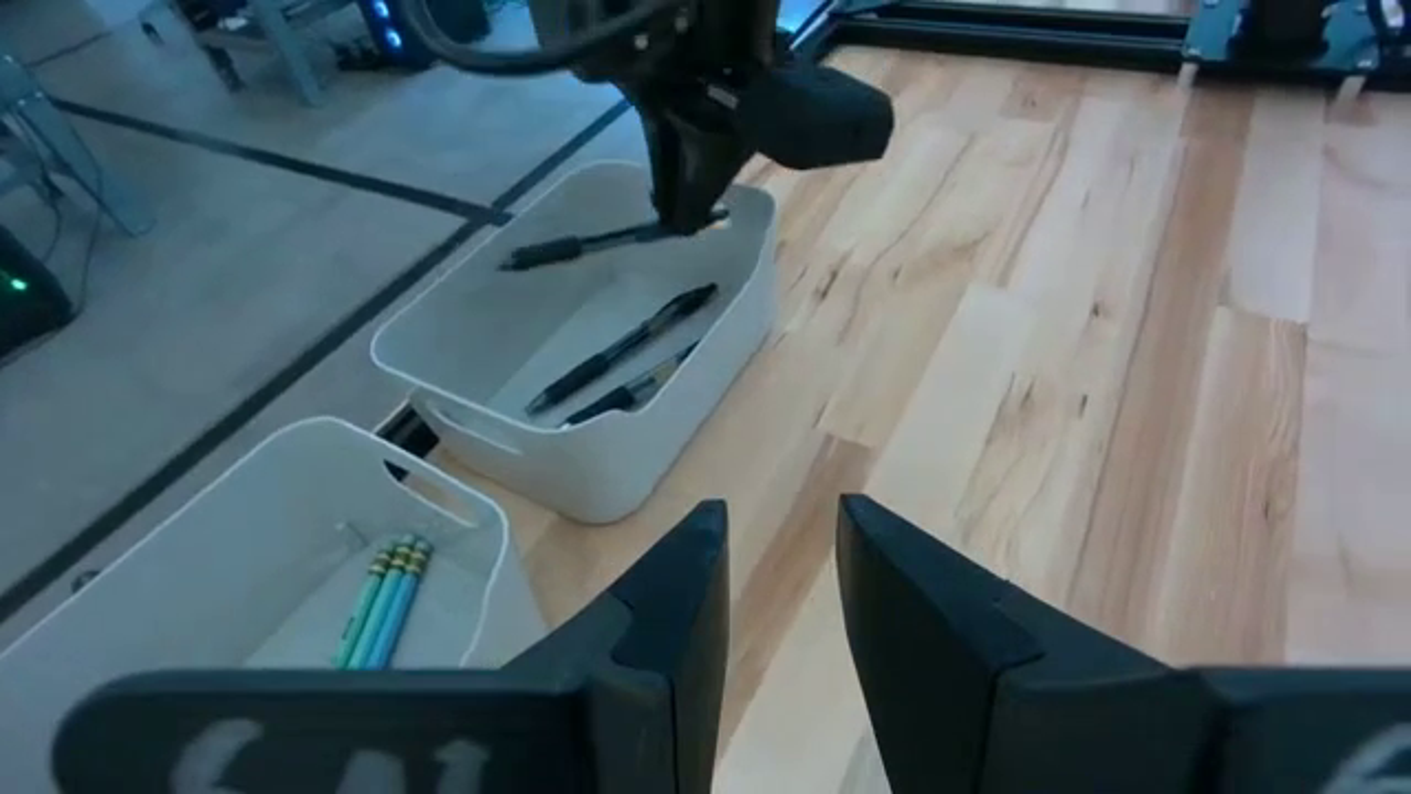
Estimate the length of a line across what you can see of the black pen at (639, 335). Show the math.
Physical span ~ 14.1 cm
Endpoints: (527, 411), (714, 285)
Span in the image = sqrt((714 - 527)**2 + (411 - 285)**2) = 225 px
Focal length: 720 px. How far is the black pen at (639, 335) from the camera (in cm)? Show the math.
Depth = focal length * physical span / span in the image = 720 * 14.1 / 225 = 45.1 cm
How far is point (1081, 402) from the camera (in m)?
0.370
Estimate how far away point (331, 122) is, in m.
2.864
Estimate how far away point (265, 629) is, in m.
0.325
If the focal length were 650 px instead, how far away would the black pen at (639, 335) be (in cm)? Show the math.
Depth = focal length * physical span / span in the image = 650 * 14.1 / 225 = 40.7 cm
